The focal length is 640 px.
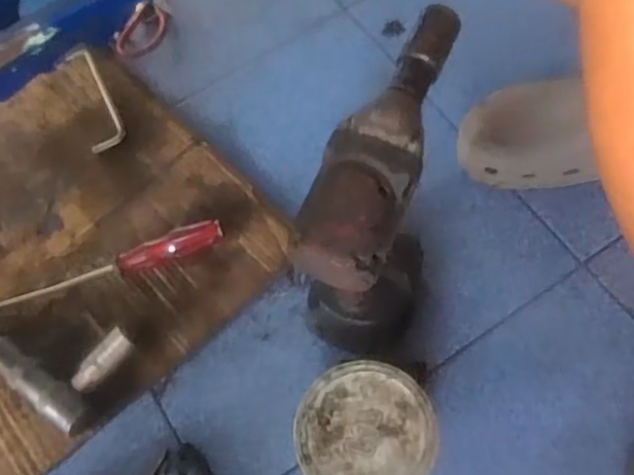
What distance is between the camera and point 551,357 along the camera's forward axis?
575mm

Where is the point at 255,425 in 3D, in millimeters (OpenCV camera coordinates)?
(-55, 167, 569)

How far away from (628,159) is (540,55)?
0.510 m

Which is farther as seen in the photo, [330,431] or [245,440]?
[245,440]

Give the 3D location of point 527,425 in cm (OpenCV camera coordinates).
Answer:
(18.3, 16.3, 55.0)

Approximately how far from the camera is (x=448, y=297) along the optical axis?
0.598 metres

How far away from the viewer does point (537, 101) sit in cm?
62.6

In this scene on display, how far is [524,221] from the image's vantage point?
0.633 meters

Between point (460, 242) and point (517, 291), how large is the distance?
0.235 feet

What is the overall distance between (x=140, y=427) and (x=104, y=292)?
13.0 centimetres

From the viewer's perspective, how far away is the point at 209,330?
599 millimetres

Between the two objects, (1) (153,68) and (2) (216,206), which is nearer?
(2) (216,206)

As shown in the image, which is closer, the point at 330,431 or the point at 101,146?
the point at 330,431

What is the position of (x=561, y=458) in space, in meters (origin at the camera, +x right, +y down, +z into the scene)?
(0.207, 0.187, 0.537)

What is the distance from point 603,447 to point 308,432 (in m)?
0.261

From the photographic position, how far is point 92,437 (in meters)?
0.574

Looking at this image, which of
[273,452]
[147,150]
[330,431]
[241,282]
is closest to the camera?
[330,431]

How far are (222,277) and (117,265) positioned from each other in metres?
0.100

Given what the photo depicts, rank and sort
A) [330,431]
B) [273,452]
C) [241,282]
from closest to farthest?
[330,431] < [273,452] < [241,282]

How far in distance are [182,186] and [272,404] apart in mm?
242

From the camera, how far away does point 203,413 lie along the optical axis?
0.576 m

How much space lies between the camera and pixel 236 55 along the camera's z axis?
75.1cm

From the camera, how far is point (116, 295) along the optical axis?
0.603 meters
